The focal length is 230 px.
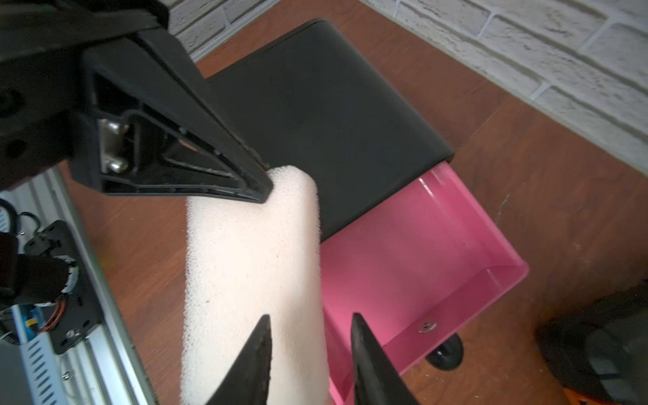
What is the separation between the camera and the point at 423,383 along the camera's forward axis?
276mm

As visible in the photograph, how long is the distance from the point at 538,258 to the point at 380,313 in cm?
26.0

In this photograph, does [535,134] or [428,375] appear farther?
[535,134]

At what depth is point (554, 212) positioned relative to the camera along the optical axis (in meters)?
0.33

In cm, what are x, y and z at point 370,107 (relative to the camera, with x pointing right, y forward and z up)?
(5.0, 19.4, 7.3)

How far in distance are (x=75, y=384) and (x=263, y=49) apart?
1.568 ft

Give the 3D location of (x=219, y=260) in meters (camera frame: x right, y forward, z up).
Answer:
(-0.051, 0.126, -0.032)

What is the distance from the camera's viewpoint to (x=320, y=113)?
0.19 m

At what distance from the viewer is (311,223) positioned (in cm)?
13.9

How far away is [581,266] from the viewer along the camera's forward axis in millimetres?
299

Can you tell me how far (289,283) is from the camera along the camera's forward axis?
0.13 m

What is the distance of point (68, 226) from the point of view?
391 mm

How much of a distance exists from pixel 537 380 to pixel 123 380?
0.53 metres

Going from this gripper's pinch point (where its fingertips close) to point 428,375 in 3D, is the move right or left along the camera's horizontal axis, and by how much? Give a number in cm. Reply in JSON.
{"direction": "right", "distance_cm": 14.1}

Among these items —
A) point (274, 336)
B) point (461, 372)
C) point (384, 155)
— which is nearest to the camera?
point (274, 336)

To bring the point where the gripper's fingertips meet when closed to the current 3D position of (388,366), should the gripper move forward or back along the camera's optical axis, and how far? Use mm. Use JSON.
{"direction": "back", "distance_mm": 27}

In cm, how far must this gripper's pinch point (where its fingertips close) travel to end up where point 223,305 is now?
5.5

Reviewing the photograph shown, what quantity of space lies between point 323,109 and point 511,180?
0.34 meters

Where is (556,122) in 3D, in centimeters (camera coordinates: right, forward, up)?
(39.9, 37.0, 11.6)

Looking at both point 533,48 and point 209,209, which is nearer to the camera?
point 209,209

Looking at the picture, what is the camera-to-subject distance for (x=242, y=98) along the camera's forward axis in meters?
0.20

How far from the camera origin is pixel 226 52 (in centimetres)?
49.1

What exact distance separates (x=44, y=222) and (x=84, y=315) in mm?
191

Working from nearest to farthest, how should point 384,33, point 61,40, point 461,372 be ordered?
point 61,40 < point 461,372 < point 384,33

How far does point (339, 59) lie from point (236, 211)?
0.548 feet

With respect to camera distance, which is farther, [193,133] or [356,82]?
[356,82]

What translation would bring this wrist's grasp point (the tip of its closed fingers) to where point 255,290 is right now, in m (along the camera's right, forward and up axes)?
(-0.032, 0.029, 0.004)
